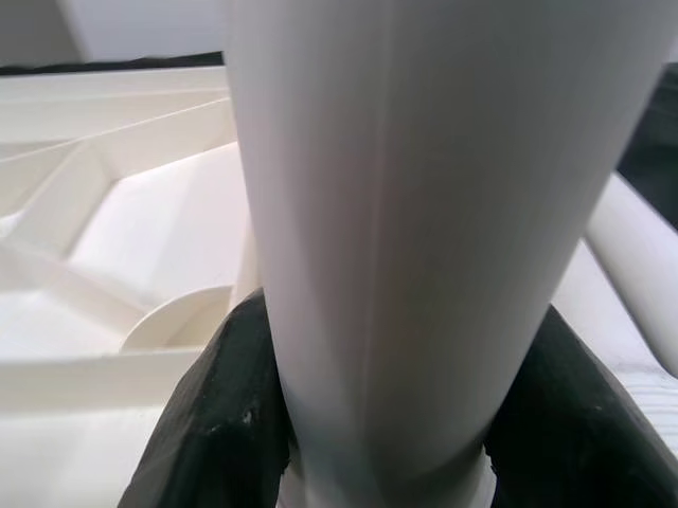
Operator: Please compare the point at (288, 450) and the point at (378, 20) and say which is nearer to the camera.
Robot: The point at (378, 20)
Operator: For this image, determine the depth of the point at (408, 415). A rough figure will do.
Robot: 54 mm
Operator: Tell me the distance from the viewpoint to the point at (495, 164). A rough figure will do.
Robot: 47 mm
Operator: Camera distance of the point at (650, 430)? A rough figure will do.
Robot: 58 mm
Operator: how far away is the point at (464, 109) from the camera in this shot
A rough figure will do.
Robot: 44 mm
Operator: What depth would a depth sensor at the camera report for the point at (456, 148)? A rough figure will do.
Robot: 46 mm
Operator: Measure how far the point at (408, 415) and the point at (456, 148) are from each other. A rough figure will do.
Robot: 33 mm
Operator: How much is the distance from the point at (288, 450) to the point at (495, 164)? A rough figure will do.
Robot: 51 mm
